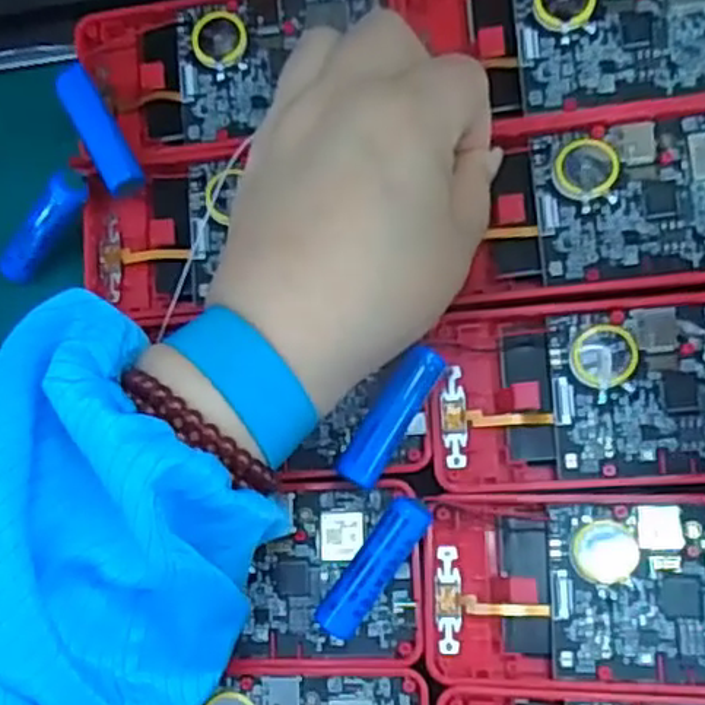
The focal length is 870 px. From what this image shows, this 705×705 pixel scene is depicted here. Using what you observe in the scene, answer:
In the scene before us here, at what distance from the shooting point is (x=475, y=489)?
29.9 centimetres

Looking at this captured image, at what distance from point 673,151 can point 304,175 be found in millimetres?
136

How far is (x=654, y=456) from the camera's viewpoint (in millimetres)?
299

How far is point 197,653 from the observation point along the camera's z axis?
24.5cm

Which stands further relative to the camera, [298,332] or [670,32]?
[670,32]

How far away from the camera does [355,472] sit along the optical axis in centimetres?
28.8

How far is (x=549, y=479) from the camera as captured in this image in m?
0.302

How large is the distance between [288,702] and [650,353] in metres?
0.168

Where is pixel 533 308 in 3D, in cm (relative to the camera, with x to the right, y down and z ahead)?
(6.1, -1.4, 31.2)

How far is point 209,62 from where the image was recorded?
34.0cm

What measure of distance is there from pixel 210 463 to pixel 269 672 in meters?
0.104

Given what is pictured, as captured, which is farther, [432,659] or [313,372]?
[432,659]

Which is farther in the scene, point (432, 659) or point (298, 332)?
point (432, 659)

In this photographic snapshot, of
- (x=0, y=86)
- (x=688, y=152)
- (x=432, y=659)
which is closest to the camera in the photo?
(x=432, y=659)

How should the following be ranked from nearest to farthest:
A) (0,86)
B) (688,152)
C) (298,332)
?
(298,332), (688,152), (0,86)

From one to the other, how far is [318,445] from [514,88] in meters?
0.145

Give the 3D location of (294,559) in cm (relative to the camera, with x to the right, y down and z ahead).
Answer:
(-2.0, 7.2, 29.8)

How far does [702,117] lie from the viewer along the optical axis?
324 mm

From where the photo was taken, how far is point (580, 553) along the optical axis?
0.957ft

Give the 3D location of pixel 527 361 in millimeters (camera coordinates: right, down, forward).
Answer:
(59, 4, 311)

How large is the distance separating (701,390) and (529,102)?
4.55 inches

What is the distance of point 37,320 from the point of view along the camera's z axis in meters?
0.251

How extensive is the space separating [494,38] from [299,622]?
8.47 inches
